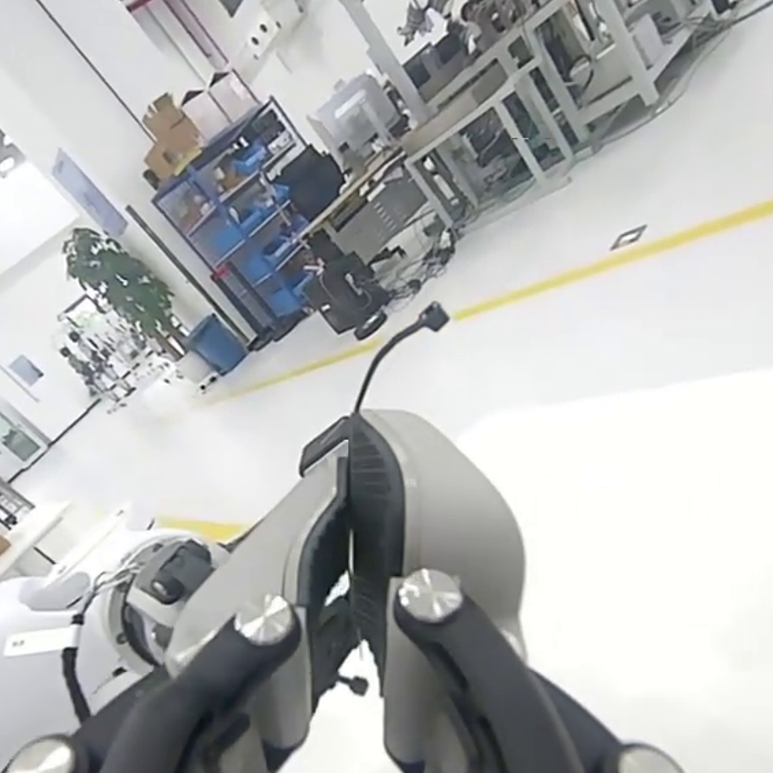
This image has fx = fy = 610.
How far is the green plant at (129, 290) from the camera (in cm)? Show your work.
Actual size ≈ 137.7 cm
Edges: (68, 236), (182, 337)
Size in the image = √((182 − 68)² + (337 − 236)²) = 152 px
Distance from the camera = focal length × actual size ÷ size in the image = 610 × 137.7 ÷ 152 = 552.6 cm
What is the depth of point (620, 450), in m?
0.535
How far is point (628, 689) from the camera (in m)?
0.362
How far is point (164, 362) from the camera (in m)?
6.000
